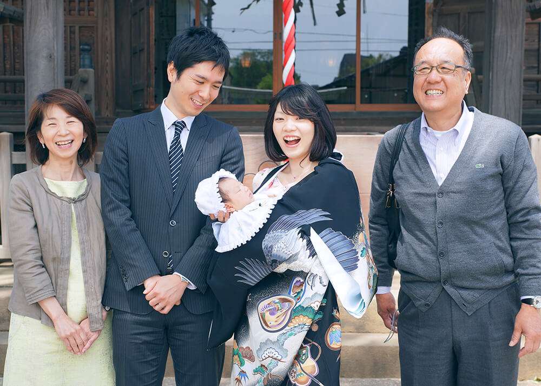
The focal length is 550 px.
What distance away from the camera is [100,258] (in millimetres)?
2426

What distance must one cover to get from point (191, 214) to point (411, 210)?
3.01 feet

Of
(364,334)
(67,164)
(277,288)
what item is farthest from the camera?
(364,334)

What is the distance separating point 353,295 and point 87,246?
117cm

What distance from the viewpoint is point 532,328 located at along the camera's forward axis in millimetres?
2105

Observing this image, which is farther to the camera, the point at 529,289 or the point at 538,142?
the point at 538,142

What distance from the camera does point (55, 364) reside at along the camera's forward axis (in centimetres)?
237

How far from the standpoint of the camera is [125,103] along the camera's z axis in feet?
24.2

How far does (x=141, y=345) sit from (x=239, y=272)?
0.58 meters

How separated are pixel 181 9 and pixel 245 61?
1.72 meters

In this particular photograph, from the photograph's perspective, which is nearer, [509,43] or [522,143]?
[522,143]

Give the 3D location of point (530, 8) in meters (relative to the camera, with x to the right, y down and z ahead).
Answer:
(1.94, -1.37, 4.09)

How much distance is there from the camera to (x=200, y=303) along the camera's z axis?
2328 millimetres

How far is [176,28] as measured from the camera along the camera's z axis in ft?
26.7

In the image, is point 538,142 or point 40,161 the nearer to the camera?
point 40,161

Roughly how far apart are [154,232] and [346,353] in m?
1.85

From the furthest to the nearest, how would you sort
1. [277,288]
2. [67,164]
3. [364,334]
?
[364,334], [67,164], [277,288]

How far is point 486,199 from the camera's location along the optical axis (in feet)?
7.06

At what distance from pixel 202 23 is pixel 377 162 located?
6.96m

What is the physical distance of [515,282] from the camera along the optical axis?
225 centimetres

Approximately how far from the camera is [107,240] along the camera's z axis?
103 inches

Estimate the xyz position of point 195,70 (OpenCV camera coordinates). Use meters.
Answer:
(-0.32, -0.52, 2.33)

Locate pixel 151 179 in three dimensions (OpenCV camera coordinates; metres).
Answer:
(-0.51, -0.06, 2.34)
